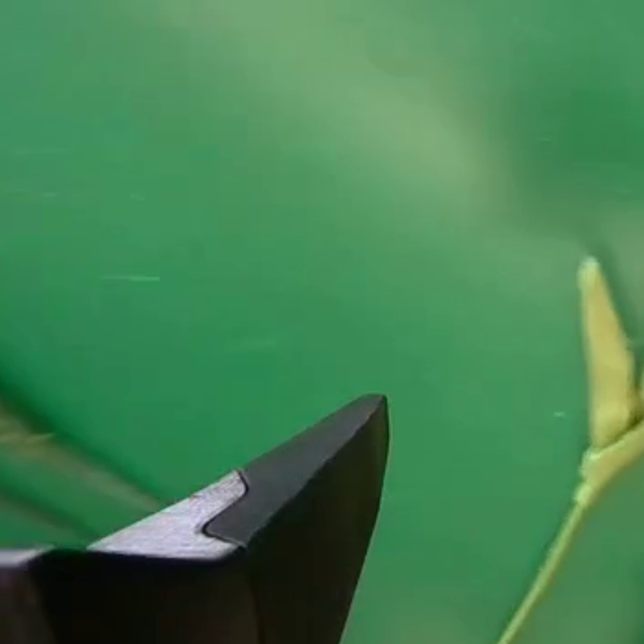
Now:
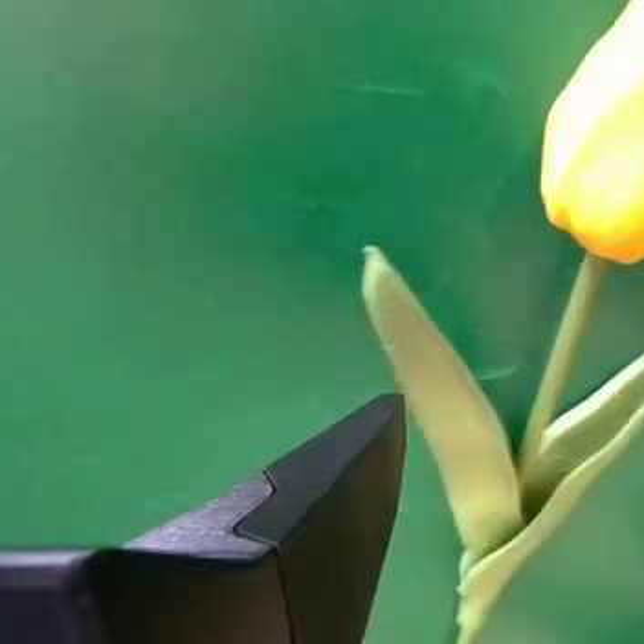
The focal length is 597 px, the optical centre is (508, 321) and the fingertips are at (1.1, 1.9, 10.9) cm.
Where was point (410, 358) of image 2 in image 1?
[596, 315]
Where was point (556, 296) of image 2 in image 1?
out of view
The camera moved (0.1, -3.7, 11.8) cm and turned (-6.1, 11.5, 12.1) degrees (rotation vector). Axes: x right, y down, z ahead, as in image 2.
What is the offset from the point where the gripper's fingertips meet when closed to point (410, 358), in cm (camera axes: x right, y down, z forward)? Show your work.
Same point in image 1: (596, 315)
Lens distortion: small
Without the rotation = (596, 315) rotated by (6.1, -11.5, -12.1) degrees = (467, 246)
Parallax in y = 246 − 358 = -112 px
Pixels from centre = 246 − 321 = -75 px
Depth = (focal length × move down − pixels from centre × move ahead) / parallax = (597 × (-3.7) − (-75) × 11.8) / (-112) = (-2208.9 − (-885)) / (-112) = -1323.9 / (-112) = 11.8 cm
Right of the camera = (x − centre x) × depth / focal length = (410 − 508) × 11.8 / 597 = -1.9 cm
Down from the camera = (y − centre y) × depth / focal length = (358 − 321) × 11.8 / 597 = 0.7 cm
Offset = (right, down, depth) − fingertips = (-1.9, 0.7, 11.8) − (1.1, 1.9, 10.9) = (-3.0, -1.2, 0.9) cm
Between the fingers? maybe
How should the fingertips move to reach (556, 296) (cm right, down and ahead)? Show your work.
Same point in image 1: out of view, so can't triangulate
Depth by eye ≈ 13.6 cm
Right of the camera = (x − centre x) × depth / focal length = (556 − 508) × 13.6 / 597 = 1.1 cm
Down from the camera = (y − centre y) × depth / focal length = (296 − 321) × 13.6 / 597 = -0.6 cm
Offset = (right, down, depth) − fingertips = (1.1, -0.6, 13.6) − (1.1, 1.9, 10.9) = (0.0, -2.5, 2.7) cm
Between the fingers? no
